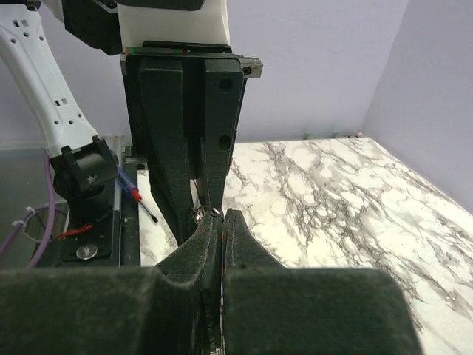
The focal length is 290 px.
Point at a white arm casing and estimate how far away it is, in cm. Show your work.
Pixel: (25, 51)
Endpoints: (19, 86), (59, 67)
Size in pixels = √((59 - 19)² + (86 - 67)²) = 44 px
Actual size ≈ 5.6 cm
Depth = focal length · actual size / size in pixels = 290 · 5.6 / 44 = 36.9 cm
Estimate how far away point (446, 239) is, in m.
0.571
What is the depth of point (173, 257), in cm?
8.7
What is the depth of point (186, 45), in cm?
15.7
